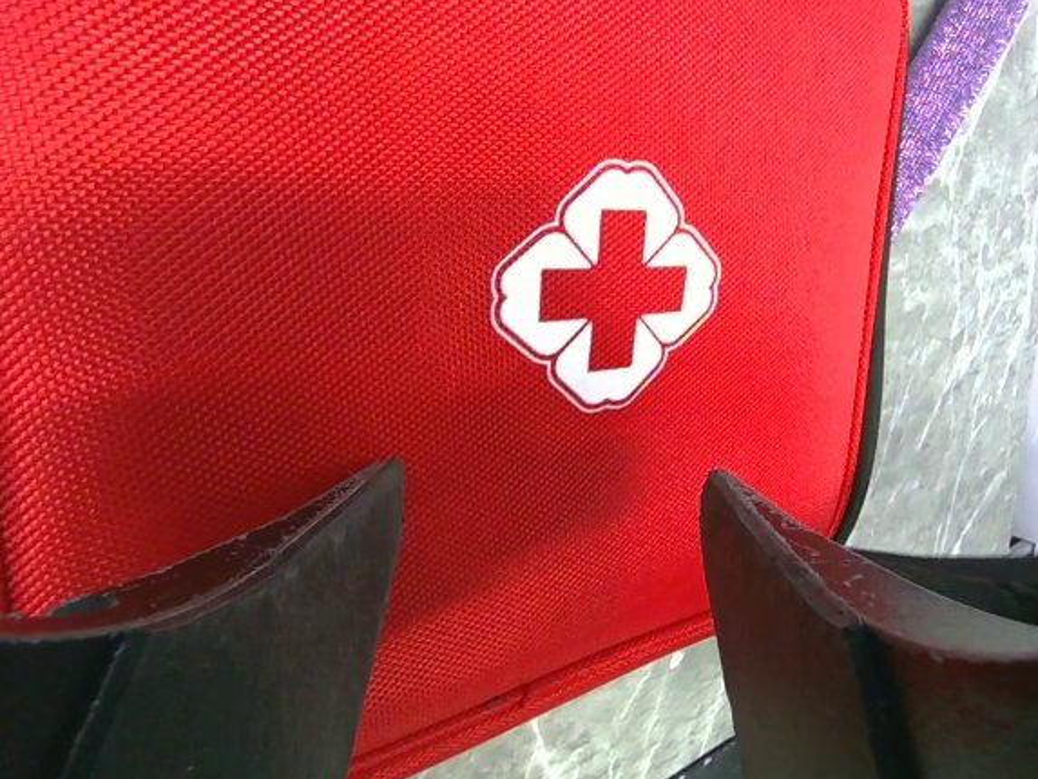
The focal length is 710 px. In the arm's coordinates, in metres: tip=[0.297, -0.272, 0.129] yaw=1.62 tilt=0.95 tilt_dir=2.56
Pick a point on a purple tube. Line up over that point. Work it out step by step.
Purple tube: pixel (971, 33)
Spot straight below the gripper: (505, 463)
Gap right in the picture ~ 0.331 m
Gap up in the picture ~ 0.175 m
Picture right, in the arm's axes = (cos(yaw), sin(yaw)) = (cos(1.62), sin(1.62)) = (-0.049, 0.999)
Picture up, in the arm's axes = (-sin(yaw), cos(yaw)) = (-0.999, -0.049)
Move = gap right * picture right + gap up * picture up = 0.331 * (-0.049, 0.999) + 0.175 * (-0.999, -0.049) = (-0.191, 0.322) m
Goal = tip + move = (0.297, -0.272) + (-0.191, 0.322) = (0.106, 0.050) m
Length of the move = sqrt((-0.191)**2 + 0.322**2) = 0.374 m
Lined up to begin with (within 0.02 m)? 0.374 >= 0.02, so no
